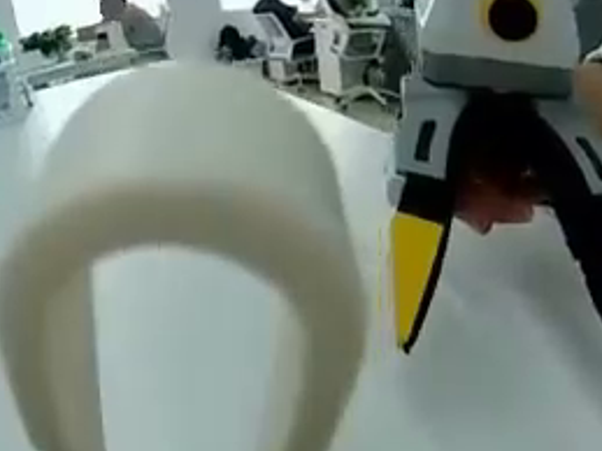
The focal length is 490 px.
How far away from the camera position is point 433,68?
20.1cm

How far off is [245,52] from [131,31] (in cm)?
185.3

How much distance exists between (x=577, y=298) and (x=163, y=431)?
23.6cm

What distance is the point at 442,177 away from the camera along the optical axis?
0.191 metres

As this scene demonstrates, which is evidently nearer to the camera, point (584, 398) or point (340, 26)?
point (584, 398)

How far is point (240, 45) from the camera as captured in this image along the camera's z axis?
16.757ft

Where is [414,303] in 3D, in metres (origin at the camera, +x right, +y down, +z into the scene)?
(0.044, 0.028, 0.180)

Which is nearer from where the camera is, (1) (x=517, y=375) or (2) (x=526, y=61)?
(2) (x=526, y=61)

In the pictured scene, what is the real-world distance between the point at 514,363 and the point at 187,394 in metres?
0.152

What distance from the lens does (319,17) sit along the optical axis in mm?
4239

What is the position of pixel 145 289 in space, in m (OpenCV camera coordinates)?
(-0.091, 0.037, 0.276)

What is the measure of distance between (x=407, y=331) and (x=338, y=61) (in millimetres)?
4120

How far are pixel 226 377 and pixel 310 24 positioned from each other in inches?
196.34

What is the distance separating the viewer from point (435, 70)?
0.663 feet

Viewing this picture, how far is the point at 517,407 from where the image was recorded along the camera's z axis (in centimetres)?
18.5

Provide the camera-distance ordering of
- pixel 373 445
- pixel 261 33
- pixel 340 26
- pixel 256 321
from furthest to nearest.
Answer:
pixel 261 33 → pixel 340 26 → pixel 256 321 → pixel 373 445

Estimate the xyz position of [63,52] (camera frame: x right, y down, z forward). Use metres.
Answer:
(-1.595, -1.293, 3.061)

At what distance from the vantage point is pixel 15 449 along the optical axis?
0.162 meters

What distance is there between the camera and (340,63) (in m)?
3.989

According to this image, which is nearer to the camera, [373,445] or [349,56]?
[373,445]

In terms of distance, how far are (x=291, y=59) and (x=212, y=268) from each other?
4.801m

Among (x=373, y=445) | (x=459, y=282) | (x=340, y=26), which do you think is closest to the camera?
(x=373, y=445)

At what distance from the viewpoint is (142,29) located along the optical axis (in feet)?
11.733
